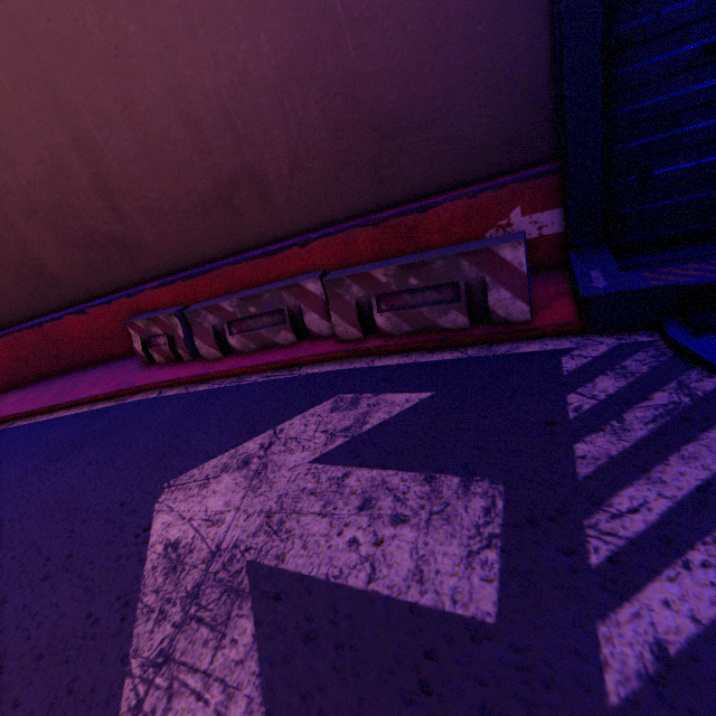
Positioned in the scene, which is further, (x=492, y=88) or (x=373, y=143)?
(x=373, y=143)

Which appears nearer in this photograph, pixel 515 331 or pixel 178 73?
pixel 515 331

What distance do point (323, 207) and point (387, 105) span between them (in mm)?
1743

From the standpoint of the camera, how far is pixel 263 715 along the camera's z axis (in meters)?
1.80

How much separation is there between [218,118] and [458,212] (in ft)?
13.4

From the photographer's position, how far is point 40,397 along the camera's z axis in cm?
734

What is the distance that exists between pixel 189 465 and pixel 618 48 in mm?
6207

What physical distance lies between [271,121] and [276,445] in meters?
4.96

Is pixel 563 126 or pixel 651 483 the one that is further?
pixel 563 126

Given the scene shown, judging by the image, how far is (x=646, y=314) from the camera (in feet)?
11.0

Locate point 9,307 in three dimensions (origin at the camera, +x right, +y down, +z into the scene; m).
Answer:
(-8.11, -1.18, 8.33)

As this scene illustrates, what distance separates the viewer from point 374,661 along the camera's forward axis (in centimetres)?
185

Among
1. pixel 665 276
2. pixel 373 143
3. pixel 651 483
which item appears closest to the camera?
pixel 651 483

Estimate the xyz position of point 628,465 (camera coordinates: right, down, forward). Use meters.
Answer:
(1.76, 0.70, 2.33)

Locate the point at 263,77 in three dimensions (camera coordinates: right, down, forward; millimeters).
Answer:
(-1389, -4119, 5262)

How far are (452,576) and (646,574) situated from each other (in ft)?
3.16

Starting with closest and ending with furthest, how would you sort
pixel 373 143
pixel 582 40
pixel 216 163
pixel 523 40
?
pixel 582 40
pixel 523 40
pixel 373 143
pixel 216 163

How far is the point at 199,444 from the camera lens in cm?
417

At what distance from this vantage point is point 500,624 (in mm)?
1817

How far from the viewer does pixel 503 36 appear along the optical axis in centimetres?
428

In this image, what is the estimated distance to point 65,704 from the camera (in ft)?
7.05

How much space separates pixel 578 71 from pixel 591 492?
414 centimetres

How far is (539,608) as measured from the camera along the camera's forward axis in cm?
183
